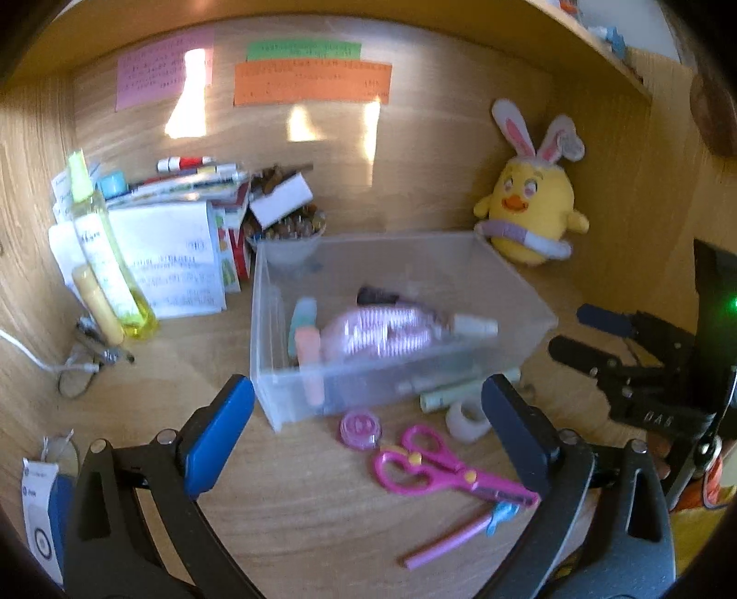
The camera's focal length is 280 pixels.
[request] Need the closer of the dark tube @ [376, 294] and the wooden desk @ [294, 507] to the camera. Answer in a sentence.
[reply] That's the wooden desk.
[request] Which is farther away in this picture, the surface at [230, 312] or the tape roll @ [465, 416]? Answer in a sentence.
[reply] The more distant is the surface at [230, 312].
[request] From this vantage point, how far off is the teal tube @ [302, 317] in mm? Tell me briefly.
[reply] Around 280 mm.
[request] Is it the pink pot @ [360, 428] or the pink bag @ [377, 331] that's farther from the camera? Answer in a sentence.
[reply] The farther one is the pink pot.
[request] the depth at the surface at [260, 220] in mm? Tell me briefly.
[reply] 309 mm.
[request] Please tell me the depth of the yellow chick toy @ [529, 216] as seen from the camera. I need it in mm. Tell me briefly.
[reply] Maybe 357 mm.
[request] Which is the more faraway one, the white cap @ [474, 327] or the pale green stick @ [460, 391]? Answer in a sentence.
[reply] The white cap is further away.
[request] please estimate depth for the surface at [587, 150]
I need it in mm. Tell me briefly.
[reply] Looks like 315 mm.
